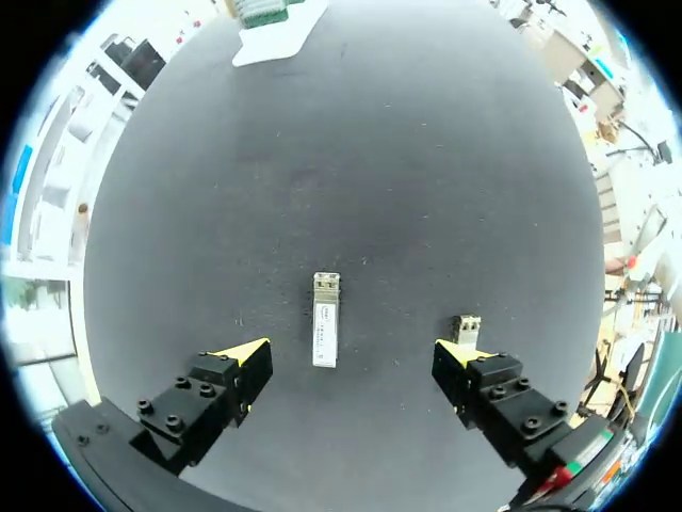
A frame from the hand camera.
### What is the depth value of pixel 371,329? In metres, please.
0.128 m

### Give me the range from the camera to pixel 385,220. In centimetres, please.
13.5 cm

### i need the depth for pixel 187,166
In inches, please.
5.6 in

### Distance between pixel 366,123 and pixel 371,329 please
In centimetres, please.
14.3 cm

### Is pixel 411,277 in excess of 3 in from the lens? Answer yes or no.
Yes

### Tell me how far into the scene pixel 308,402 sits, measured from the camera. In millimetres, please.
123 mm

